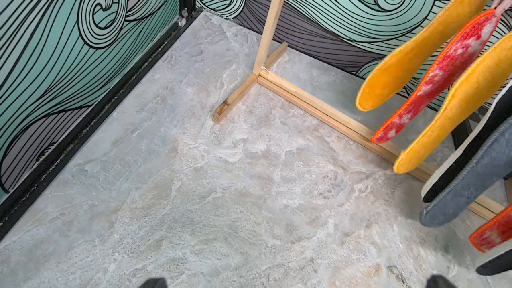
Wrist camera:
**Question:** Rotate the picture 90 degrees clockwise: which edge, bottom or top, is the pale orange-edged insole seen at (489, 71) now closer to?
**Answer:** bottom

**Question:** Is less or more of the pale orange-edged insole found on the photo's right half than on its left half?
**Answer:** more

